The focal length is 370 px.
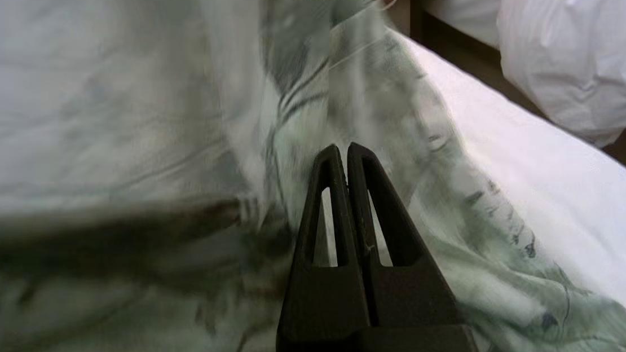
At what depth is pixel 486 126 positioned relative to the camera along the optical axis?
0.519m

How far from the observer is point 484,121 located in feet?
1.733

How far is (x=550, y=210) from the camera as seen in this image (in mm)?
381

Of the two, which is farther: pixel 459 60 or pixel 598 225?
pixel 459 60

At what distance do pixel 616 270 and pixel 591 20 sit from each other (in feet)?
2.085

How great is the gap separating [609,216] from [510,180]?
0.326 feet

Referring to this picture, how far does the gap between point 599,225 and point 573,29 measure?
1.950 ft

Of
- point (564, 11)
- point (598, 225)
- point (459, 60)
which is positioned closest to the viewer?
point (598, 225)

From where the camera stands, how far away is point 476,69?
1359mm

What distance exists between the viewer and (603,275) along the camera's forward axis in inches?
12.31

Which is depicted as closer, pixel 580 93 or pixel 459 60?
pixel 580 93

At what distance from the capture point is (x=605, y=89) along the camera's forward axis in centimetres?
73.1

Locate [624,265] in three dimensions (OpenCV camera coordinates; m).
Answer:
(0.274, 0.079, 0.321)

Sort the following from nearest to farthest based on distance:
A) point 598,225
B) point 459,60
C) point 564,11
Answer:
point 598,225 < point 564,11 < point 459,60

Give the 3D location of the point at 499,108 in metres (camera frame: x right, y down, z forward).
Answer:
(0.272, -0.099, 0.532)

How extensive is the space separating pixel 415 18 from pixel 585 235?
1.389 m

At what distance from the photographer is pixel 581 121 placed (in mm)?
814

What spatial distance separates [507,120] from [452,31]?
3.467 feet

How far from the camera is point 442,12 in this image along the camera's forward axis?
1394 mm

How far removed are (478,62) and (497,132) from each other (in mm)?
971

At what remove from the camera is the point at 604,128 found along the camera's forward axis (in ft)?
2.540

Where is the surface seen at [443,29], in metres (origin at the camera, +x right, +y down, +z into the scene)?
(0.521, -0.587, 1.457)
